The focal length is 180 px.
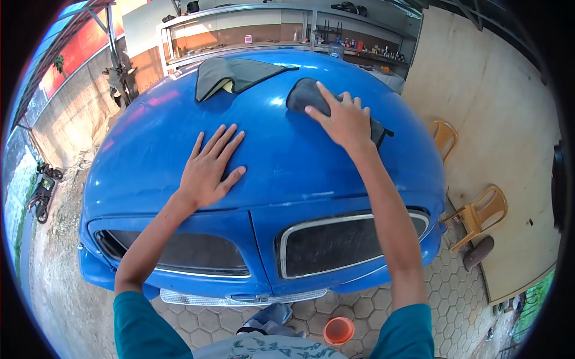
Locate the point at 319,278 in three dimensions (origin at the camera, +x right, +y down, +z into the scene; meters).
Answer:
(0.131, 0.361, 0.652)

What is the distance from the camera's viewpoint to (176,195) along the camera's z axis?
28.5cm

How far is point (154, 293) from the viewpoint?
1080mm

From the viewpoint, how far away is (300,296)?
3.680 feet

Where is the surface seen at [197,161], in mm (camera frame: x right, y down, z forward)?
(-163, -47, 309)

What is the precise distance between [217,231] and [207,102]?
0.297 meters

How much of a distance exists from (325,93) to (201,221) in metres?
0.366

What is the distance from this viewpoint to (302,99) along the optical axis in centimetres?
35.1

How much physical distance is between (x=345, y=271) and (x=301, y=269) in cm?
23.8

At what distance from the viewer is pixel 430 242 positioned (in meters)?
0.898

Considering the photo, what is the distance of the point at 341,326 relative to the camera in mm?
1021

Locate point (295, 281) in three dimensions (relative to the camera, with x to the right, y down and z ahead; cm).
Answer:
(3.8, 35.2, 61.8)

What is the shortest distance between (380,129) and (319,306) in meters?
1.414

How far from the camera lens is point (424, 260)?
919 mm

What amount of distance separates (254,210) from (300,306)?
4.247 feet

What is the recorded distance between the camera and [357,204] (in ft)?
1.280

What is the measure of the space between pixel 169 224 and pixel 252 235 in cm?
17.6

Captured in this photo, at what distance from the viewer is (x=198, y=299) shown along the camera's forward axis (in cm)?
104.9
